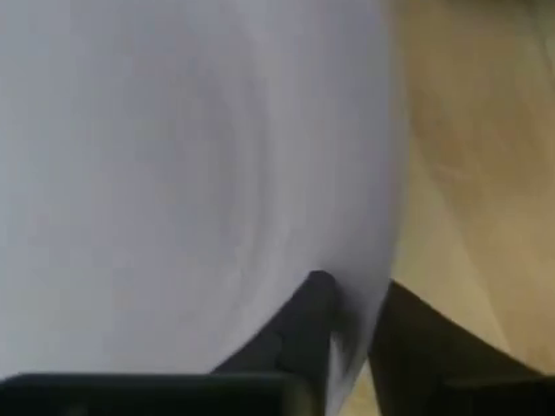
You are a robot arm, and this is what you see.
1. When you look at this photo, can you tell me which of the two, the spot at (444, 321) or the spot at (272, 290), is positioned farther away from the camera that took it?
The spot at (272, 290).
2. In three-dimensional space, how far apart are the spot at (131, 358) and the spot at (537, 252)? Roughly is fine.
129 mm.
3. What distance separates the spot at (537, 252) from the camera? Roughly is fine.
114 mm.
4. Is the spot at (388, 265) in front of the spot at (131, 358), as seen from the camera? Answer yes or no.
Yes.
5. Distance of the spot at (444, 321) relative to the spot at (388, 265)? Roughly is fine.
48 mm.
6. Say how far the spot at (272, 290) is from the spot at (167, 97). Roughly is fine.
62 mm.
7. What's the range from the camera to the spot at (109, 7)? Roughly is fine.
108 mm.
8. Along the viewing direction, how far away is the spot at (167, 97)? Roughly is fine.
116 mm.
